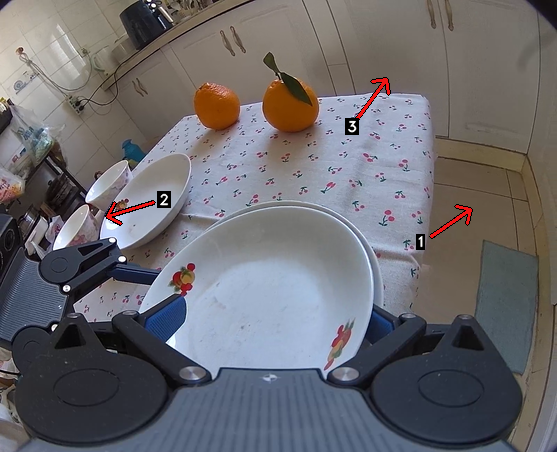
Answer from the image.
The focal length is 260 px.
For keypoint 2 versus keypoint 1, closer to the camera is keypoint 2.
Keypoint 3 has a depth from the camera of 76.2cm.
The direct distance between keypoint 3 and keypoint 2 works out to 98.0cm.
